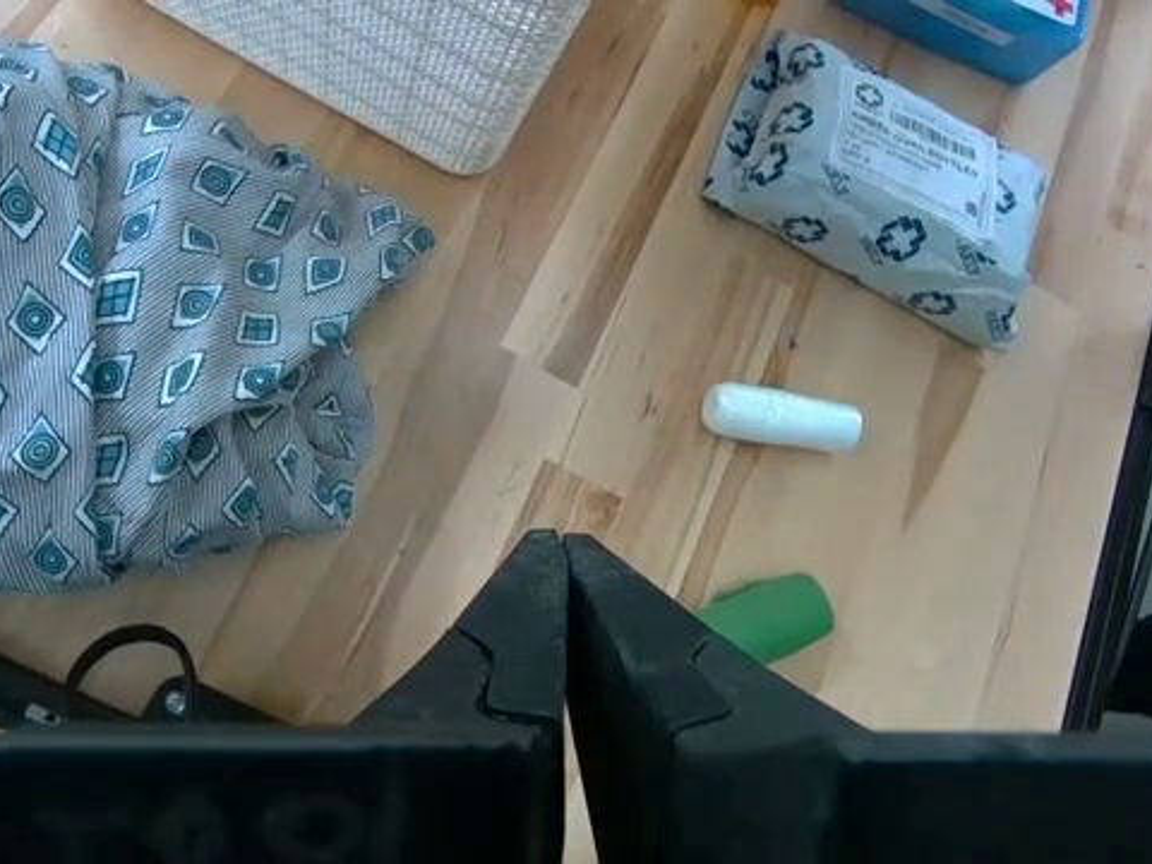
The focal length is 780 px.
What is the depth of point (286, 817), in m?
0.036
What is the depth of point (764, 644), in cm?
35.9
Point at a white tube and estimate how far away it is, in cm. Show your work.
Pixel: (762, 416)
Edge pixels: (703, 406), (860, 429)
Size in pixels = √((860 − 703)² + (429 − 406)²) = 159 px
Physical size ≈ 8.2 cm
Depth = focal length × physical size ÷ size in pixels = 780 × 8.2 ÷ 159 = 40.2 cm
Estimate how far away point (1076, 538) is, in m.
0.436
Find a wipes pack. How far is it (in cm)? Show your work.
Pixel: (889, 188)
Edge pixels: (735, 103), (1025, 263)
Size in pixels = √((1025 − 735)² + (263 − 103)²) = 331 px
Physical size ≈ 17.8 cm
Depth = focal length × physical size ÷ size in pixels = 780 × 17.8 ÷ 331 = 41.9 cm
